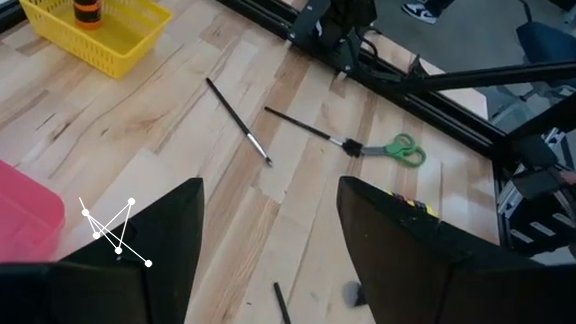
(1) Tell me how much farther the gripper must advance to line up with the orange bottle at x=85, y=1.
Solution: Approximately 37.0 cm.
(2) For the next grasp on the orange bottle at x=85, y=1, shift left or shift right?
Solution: The orange bottle at x=85, y=1? left.
